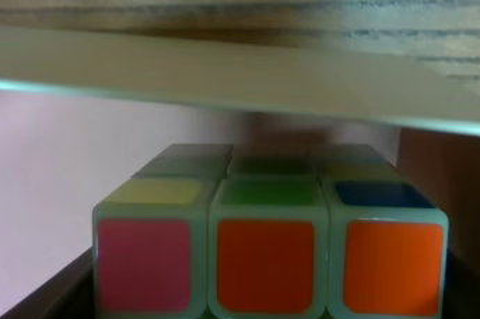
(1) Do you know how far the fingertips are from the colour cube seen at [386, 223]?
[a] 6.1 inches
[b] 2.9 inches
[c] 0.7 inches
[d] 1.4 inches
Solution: d
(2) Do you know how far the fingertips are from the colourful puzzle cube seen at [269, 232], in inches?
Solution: 1.2 inches
